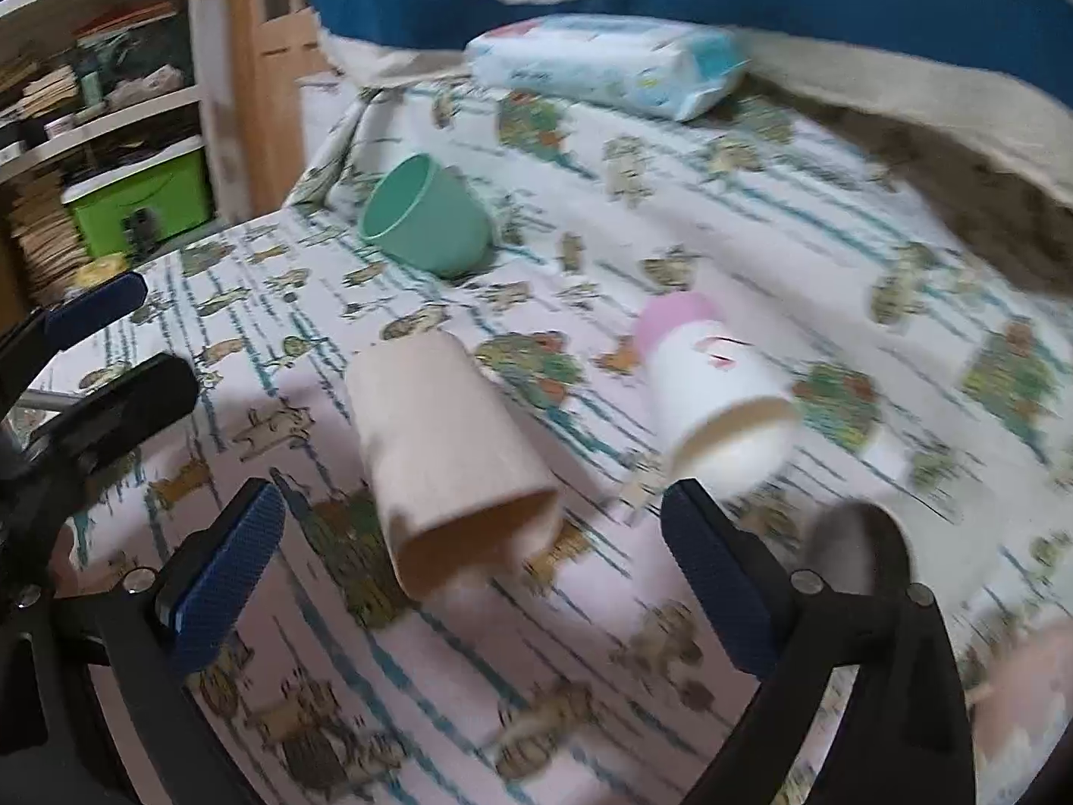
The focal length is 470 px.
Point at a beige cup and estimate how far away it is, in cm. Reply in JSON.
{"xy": [466, 498], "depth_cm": 15.0}
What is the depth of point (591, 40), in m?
0.28
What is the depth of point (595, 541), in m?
0.21
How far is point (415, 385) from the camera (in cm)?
19.7
